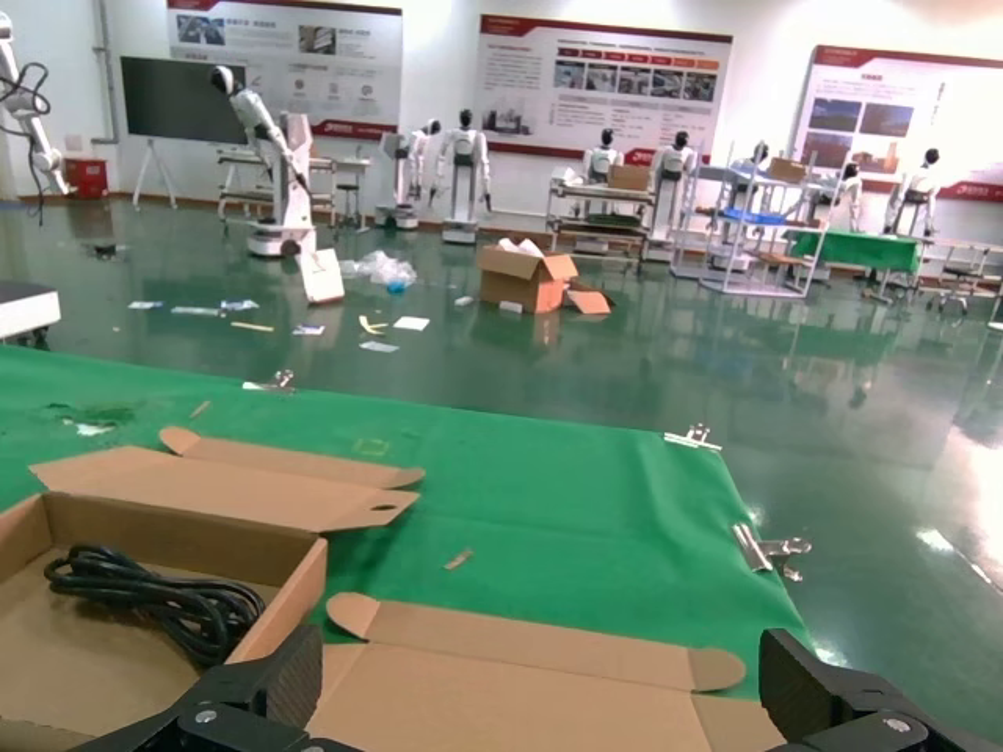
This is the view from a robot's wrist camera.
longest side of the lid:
0.284 metres.
